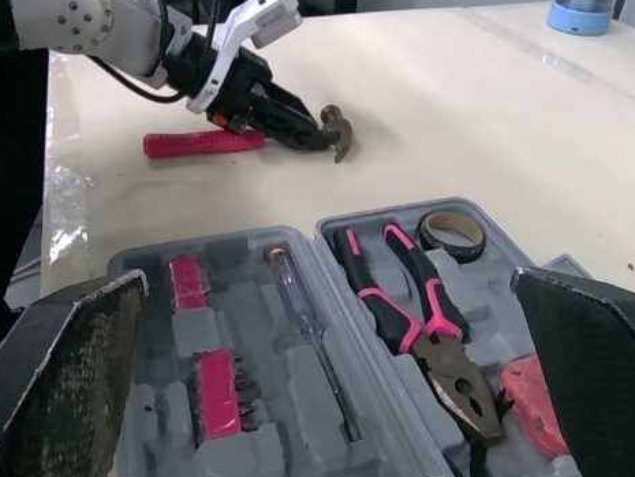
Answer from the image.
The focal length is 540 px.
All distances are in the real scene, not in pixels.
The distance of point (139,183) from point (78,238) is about 0.07m.
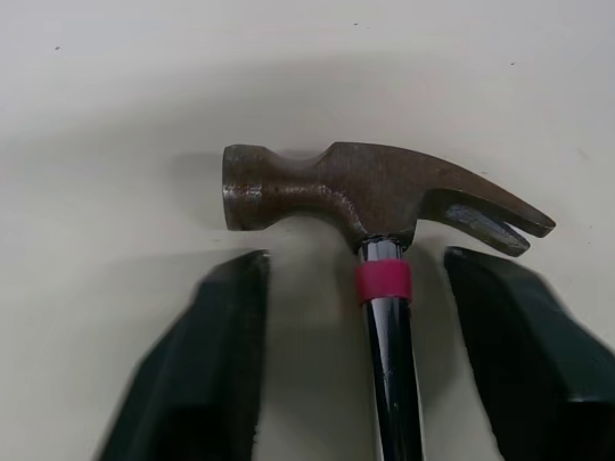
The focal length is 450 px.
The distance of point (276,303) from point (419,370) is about 0.03m.
